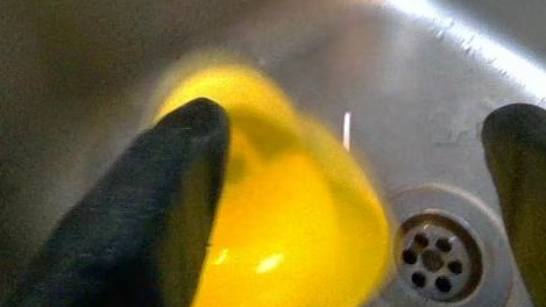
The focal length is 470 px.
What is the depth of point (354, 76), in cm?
32.2
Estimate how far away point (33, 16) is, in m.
0.200
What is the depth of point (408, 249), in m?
0.262
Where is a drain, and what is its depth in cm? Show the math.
Position in the image: (441, 256)
Edges: (439, 214), (439, 301)
Apparent size = 301 - 214 = 87 px
Physical size: about 4.8 cm
Distance from the camera = focal length * physical size / apparent size = 470 * 4.8 / 87 = 25.9 cm
